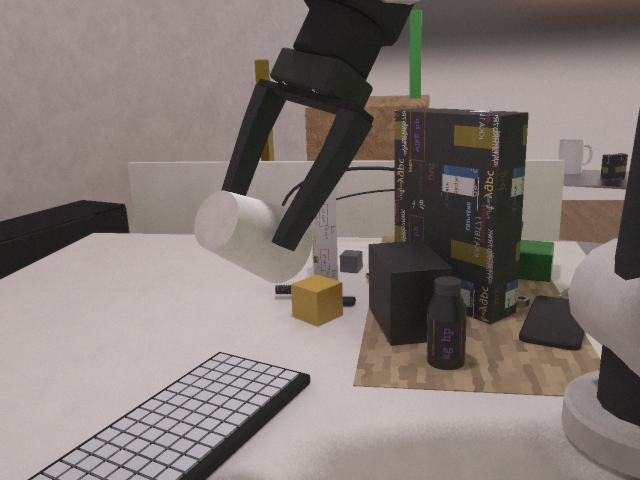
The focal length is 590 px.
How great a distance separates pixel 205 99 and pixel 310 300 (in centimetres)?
339.9

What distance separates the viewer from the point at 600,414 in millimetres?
533

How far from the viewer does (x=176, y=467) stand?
0.513 metres

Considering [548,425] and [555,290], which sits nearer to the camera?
[548,425]

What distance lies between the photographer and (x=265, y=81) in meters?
0.486

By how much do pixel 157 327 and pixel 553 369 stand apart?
52.3 centimetres

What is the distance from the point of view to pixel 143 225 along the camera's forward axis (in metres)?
1.554

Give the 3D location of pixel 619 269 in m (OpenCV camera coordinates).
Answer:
(0.258, 0.025, 0.509)

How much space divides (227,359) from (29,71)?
8.579 ft

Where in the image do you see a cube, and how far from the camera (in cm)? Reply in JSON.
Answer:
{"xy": [317, 300], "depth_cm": 80.8}

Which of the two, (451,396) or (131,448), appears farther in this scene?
(451,396)

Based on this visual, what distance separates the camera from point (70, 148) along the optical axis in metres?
3.042

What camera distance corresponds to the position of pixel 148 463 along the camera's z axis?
523 millimetres

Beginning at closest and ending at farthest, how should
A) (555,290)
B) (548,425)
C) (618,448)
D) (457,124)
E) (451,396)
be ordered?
(618,448)
(548,425)
(451,396)
(457,124)
(555,290)

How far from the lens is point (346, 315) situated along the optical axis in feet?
2.798

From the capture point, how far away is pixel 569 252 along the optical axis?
1090 millimetres

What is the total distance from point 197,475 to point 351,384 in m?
0.217

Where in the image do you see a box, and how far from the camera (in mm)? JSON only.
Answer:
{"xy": [465, 197], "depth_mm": 792}

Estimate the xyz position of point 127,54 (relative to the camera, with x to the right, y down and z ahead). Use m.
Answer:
(-1.081, -1.042, 3.321)
